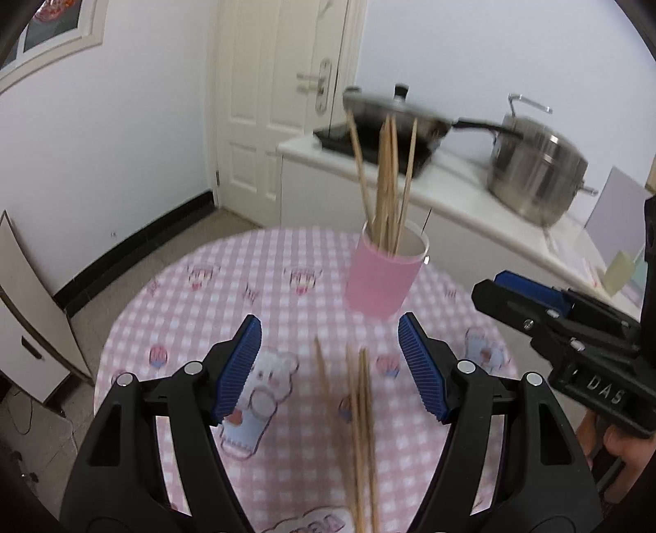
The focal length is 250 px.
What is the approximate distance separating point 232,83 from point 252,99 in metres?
0.186

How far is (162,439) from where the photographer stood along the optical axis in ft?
0.525

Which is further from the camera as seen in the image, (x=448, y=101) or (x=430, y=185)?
(x=448, y=101)

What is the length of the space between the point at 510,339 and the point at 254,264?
0.640 metres

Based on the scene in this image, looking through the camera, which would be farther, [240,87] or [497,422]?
[240,87]

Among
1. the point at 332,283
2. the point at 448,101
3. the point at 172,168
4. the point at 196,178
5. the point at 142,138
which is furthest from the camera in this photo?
the point at 196,178

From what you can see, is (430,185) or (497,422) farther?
(430,185)

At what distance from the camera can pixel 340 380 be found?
0.826 feet

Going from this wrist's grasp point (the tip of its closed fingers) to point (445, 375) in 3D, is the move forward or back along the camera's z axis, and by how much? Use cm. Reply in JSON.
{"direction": "back", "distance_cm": 5.8}

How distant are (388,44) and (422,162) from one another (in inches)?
22.79

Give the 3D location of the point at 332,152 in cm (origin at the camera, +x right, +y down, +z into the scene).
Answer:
(0.6, -24.4, 58.6)

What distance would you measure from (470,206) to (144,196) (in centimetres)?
159.0

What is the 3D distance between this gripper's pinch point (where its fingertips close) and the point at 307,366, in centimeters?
16.0

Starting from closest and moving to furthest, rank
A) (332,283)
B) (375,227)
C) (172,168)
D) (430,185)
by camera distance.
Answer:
(375,227), (332,283), (430,185), (172,168)

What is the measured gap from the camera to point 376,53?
716 mm

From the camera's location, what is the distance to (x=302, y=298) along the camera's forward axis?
0.333 m

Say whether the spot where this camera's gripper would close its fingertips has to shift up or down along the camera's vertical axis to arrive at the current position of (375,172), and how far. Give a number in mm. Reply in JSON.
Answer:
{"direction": "up", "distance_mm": 207}

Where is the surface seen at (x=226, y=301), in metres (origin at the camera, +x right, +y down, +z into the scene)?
(-0.137, 0.065, 0.310)

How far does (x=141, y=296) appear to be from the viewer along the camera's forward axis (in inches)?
11.31

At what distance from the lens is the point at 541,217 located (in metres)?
0.461

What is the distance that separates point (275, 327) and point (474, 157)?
0.878m

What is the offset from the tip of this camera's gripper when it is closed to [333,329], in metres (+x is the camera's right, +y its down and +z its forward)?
(0.004, 0.059, 0.172)

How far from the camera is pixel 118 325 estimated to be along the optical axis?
242 mm

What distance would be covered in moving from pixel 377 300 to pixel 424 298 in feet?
0.335

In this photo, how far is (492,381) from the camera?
0.063m

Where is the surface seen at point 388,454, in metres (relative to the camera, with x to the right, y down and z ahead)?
(0.058, 0.201, 0.189)

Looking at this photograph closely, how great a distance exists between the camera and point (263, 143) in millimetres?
1220
